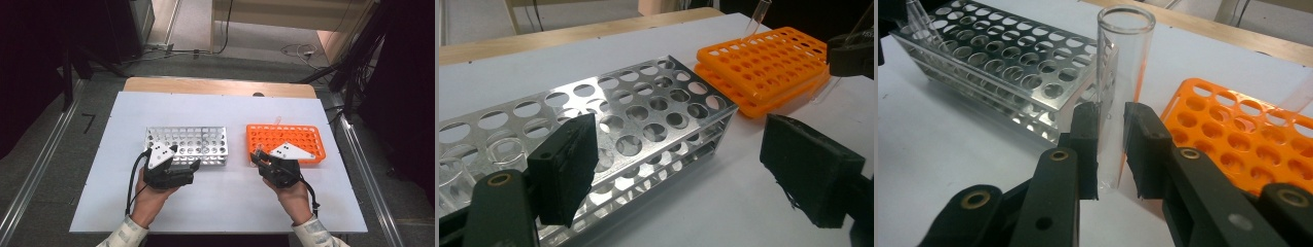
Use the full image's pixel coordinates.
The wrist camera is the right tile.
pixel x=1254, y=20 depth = 67.7 inches
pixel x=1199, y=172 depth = 2.5 inches
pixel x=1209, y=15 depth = 71.8 inches
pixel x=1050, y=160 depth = 2.8 inches
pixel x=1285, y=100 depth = 7.2 inches
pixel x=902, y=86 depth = 12.0 inches
